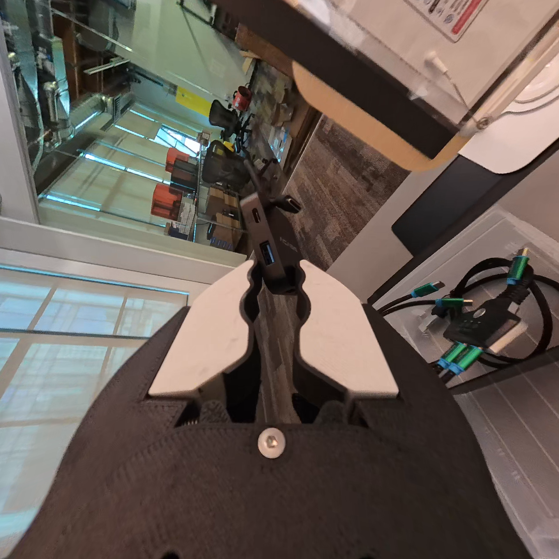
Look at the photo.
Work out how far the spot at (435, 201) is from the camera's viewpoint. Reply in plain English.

About 43.6 cm from the camera.

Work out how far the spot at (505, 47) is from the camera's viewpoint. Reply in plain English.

About 23.4 cm from the camera.

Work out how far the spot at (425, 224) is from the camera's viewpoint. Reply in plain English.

About 44.6 cm from the camera.

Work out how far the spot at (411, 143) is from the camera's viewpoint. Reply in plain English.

About 29.8 cm from the camera.

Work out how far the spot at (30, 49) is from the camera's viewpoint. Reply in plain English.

About 231.2 cm from the camera.

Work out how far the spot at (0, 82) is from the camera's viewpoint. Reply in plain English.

About 172.8 cm from the camera.

